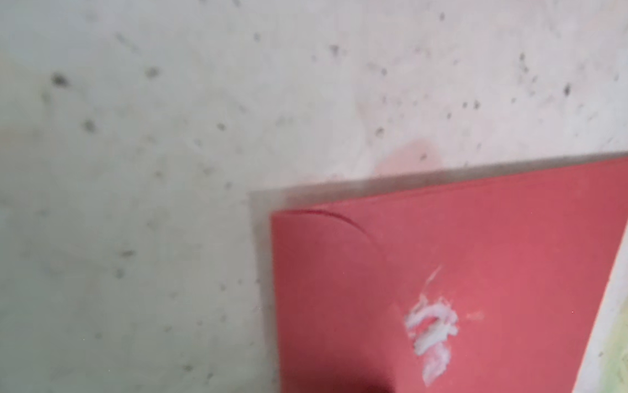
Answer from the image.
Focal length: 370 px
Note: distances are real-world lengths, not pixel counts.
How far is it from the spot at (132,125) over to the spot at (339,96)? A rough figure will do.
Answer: 31 mm
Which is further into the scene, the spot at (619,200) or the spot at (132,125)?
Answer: The spot at (619,200)
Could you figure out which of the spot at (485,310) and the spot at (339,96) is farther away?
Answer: The spot at (485,310)
